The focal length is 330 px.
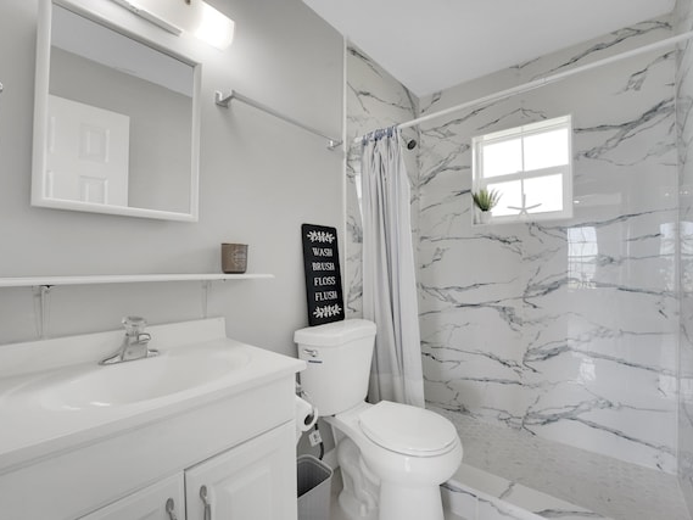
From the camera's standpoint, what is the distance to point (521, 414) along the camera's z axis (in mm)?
2092

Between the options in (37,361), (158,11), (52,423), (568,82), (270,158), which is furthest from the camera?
(568,82)

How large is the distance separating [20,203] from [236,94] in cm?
80

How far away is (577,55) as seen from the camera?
1963mm

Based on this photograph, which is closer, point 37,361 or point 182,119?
point 37,361

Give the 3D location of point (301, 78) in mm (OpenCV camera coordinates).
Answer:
(-235, -966, 1754)

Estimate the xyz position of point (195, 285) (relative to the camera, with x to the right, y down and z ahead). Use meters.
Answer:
(-0.59, 0.10, 1.31)

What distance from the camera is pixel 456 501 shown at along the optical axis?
148 cm

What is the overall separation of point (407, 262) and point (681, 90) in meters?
1.60

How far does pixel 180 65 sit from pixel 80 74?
342 millimetres

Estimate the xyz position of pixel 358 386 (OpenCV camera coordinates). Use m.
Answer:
(0.06, 0.62, 1.59)

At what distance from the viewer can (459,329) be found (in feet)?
7.77

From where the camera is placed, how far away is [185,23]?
128 cm

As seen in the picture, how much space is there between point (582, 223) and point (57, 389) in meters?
2.46

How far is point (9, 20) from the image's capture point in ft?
3.16

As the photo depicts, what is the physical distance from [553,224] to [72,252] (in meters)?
2.36

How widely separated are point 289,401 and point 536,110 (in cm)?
227

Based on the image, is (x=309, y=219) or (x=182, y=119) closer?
(x=182, y=119)

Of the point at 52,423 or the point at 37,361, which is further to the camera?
the point at 37,361

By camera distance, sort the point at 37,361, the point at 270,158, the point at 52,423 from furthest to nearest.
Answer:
the point at 270,158, the point at 37,361, the point at 52,423

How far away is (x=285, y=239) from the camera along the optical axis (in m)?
1.65

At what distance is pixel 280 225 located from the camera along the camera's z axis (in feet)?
5.34

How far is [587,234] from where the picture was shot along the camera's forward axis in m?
1.88
